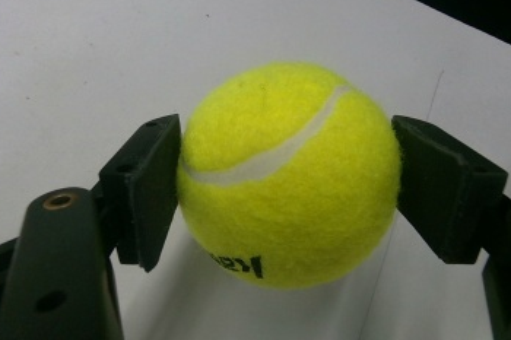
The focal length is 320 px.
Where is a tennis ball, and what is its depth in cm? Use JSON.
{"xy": [288, 175], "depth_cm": 6.3}
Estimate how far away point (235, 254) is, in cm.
7.1
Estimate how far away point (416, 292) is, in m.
0.146
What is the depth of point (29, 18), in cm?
17.5
